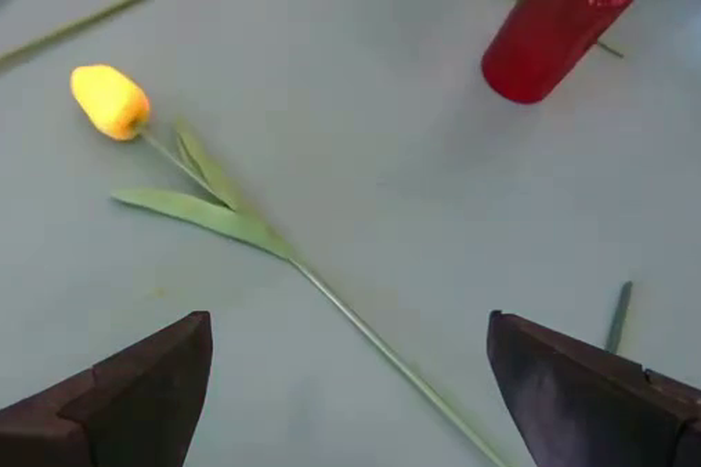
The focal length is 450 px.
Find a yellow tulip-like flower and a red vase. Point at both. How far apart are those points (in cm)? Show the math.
Yellow tulip-like flower: at (114, 102), depth ≈ 24.8 cm
Red vase: at (550, 29), depth ≈ 28.9 cm
Difference across the image ≈ 27.3 cm
Depth difference = 28.9 - 24.8 = 4.1 cm
Straight-line distance = √(difference across the image² + depth difference²) = √(27.3² + 4.1²) = 27.6 cm
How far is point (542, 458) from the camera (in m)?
0.087
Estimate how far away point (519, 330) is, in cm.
9.4
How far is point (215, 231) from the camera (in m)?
0.259
